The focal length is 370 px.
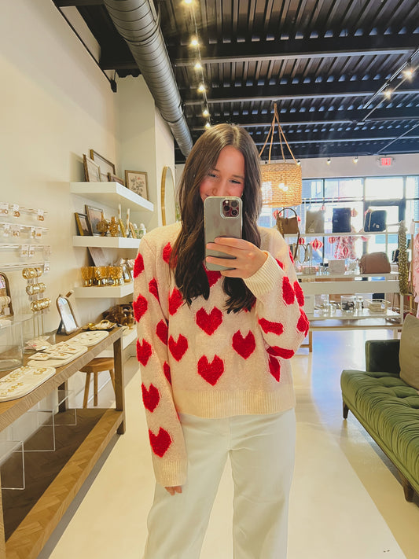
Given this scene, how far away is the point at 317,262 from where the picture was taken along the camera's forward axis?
9758 mm

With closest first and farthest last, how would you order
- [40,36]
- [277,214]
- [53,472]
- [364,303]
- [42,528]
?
[42,528]
[53,472]
[40,36]
[277,214]
[364,303]

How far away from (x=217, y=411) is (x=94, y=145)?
3326 millimetres

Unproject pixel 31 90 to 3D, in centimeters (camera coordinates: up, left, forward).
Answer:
(121, 114, 235)

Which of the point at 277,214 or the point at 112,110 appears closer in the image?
the point at 277,214

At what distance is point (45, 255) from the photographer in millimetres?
2506

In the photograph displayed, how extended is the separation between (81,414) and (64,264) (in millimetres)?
1123

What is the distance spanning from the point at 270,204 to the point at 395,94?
3612 millimetres

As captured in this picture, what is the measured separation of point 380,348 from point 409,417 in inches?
32.7

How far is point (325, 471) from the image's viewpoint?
216cm

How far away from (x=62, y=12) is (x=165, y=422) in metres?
3.26

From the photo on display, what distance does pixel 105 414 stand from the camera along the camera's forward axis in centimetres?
256

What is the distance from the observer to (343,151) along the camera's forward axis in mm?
8984

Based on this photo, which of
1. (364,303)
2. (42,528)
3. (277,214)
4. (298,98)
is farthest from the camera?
(298,98)

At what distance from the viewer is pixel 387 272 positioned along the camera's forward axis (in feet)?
11.0

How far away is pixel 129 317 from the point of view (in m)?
3.81

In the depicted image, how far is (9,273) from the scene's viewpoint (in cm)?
209

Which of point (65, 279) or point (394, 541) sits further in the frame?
point (65, 279)

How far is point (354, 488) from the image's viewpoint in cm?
199

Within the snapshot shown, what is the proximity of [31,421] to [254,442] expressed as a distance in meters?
1.82

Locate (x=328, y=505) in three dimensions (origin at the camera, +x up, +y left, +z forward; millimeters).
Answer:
(-1150, -609, 1865)

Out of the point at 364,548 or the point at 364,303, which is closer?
the point at 364,548

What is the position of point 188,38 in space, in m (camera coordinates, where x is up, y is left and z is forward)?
(2.55, 0.23, 3.88)
